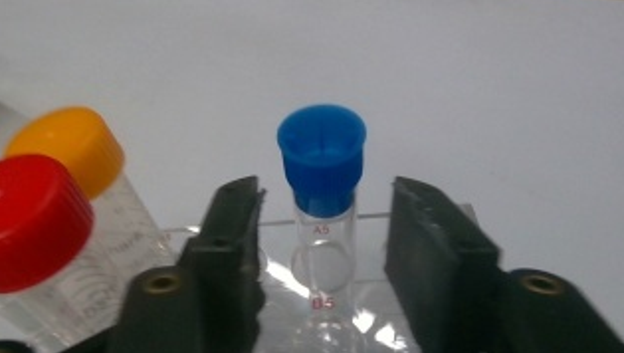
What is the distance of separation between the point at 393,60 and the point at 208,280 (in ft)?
0.864

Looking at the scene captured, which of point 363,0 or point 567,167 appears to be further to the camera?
point 363,0

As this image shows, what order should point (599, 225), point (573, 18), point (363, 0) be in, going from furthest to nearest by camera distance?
point (363, 0), point (573, 18), point (599, 225)

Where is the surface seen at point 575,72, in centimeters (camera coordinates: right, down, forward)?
(16.0, -6.3, 27.5)

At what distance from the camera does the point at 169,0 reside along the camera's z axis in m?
0.423

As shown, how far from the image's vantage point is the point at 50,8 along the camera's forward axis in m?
0.447

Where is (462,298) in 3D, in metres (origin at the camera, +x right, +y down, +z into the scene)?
(0.025, 0.020, 0.073)

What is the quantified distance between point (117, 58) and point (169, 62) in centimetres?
5.2

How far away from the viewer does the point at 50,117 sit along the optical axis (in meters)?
0.085

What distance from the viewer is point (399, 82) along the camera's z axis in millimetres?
288

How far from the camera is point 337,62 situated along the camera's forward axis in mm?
312

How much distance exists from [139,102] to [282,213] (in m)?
0.157

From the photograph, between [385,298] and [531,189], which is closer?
[385,298]

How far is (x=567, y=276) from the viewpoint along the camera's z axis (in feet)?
0.599

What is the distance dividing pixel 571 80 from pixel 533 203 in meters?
0.106

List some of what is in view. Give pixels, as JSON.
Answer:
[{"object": "blue-capped tube", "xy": [321, 199]}]

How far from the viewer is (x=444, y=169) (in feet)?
0.756

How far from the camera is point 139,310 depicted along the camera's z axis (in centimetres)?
6.0
